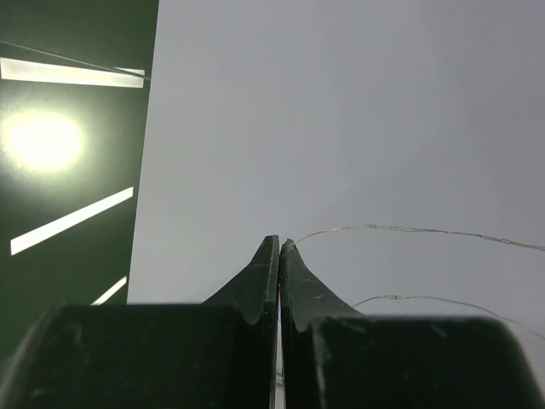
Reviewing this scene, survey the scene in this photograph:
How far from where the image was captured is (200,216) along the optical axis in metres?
0.677

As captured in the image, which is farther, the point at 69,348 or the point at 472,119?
the point at 472,119

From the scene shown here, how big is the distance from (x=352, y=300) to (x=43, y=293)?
2.134 metres

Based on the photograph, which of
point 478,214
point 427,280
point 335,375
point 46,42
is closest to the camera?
point 335,375

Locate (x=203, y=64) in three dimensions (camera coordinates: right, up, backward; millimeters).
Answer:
(-129, 249, -586)

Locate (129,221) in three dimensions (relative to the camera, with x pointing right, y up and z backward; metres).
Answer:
(-1.237, -0.135, -2.789)

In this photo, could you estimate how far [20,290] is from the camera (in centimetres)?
185.4

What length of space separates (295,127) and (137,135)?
2.297 m

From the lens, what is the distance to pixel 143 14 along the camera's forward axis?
7.369ft

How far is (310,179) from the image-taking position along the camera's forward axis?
619 mm

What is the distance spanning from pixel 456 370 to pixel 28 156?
6.918 ft

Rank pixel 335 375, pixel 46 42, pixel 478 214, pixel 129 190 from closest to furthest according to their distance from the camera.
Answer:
pixel 335 375 → pixel 478 214 → pixel 46 42 → pixel 129 190

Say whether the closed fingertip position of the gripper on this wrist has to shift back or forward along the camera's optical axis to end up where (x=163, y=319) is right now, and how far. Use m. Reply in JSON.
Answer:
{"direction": "back", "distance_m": 0.116}

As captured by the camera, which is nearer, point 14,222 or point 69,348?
point 69,348

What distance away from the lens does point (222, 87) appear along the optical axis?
592 millimetres

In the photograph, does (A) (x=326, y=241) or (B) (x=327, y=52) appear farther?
(A) (x=326, y=241)

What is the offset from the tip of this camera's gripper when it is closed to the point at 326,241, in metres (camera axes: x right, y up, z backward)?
(0.096, -0.052, -0.503)

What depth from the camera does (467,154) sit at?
0.563 m

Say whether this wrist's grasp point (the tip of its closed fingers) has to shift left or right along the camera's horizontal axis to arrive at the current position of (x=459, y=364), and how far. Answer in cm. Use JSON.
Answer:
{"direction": "right", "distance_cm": 1.6}

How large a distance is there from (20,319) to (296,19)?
2.276 meters

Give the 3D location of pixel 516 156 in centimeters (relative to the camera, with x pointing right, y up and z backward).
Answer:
(40.1, 8.1, -55.0)

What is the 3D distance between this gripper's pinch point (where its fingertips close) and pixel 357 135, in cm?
47.6

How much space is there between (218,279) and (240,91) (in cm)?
38.9

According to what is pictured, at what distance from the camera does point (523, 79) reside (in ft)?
1.686

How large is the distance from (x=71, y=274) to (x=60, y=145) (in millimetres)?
918

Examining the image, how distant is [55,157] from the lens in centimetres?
185.4

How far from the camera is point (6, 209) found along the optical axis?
1639 millimetres
